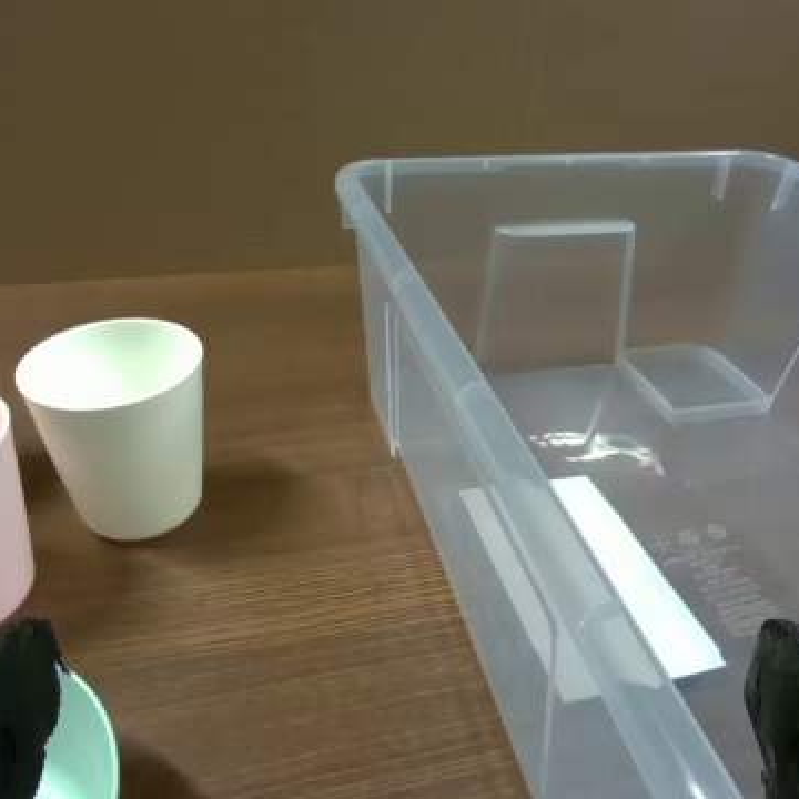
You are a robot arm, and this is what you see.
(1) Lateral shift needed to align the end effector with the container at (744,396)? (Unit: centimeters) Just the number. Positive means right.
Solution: 21.3
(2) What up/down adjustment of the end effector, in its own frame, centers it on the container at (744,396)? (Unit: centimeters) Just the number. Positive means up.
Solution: -12.4
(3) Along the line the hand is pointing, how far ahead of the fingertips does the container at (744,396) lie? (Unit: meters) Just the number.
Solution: 0.338
